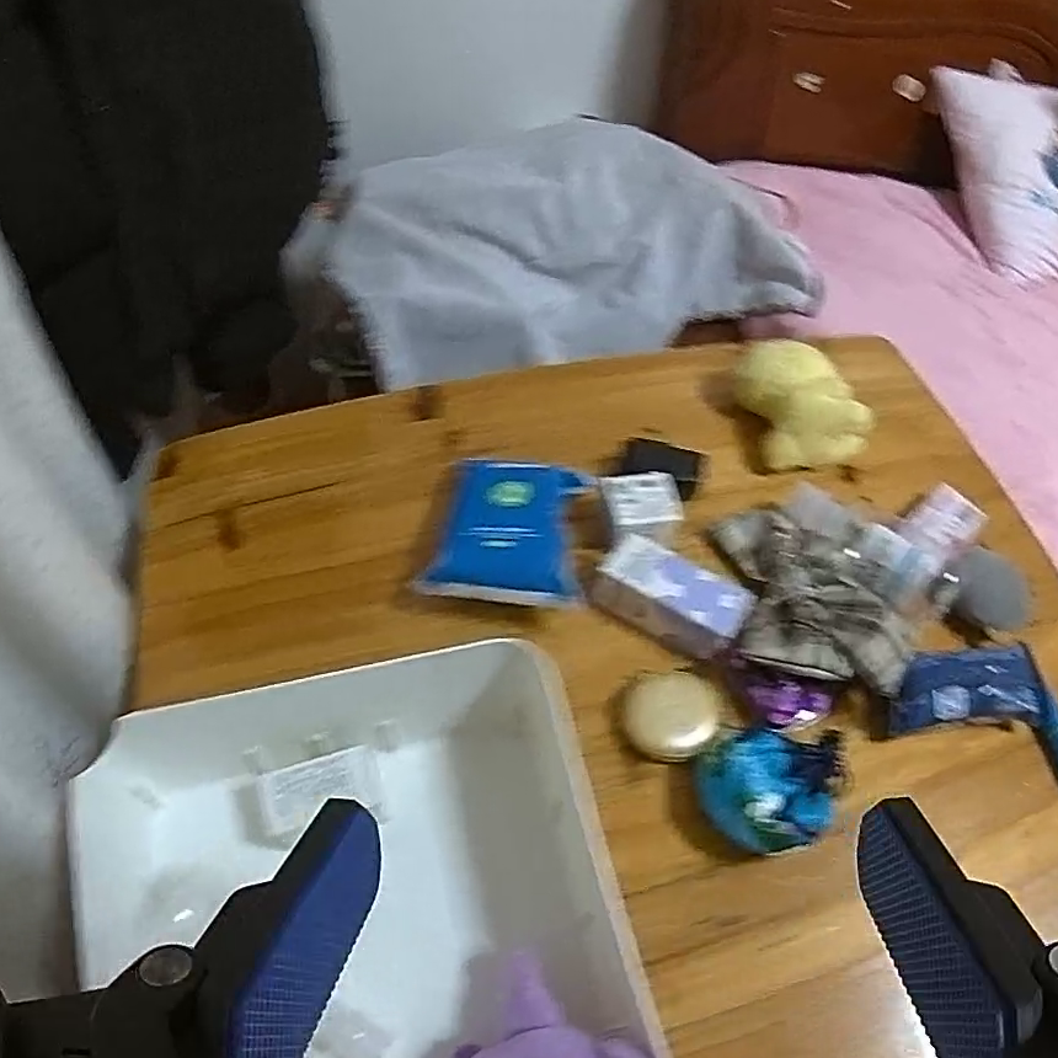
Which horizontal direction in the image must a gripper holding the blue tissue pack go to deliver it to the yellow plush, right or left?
right

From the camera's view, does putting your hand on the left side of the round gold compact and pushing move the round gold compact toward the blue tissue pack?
no

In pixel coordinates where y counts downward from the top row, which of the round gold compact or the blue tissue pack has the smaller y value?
the blue tissue pack

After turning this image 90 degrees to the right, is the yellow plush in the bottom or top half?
bottom

